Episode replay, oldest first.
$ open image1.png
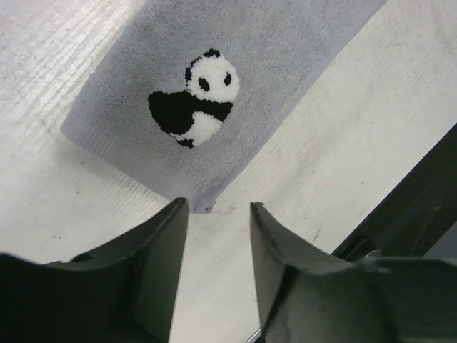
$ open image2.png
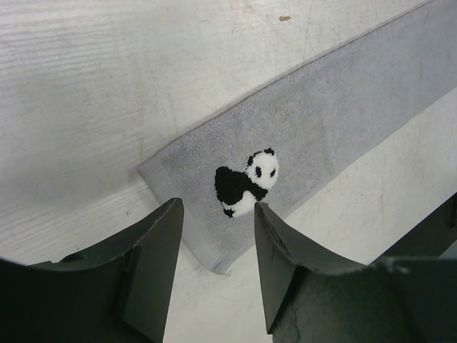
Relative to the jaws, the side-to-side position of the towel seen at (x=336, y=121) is 0.117 m to the right.
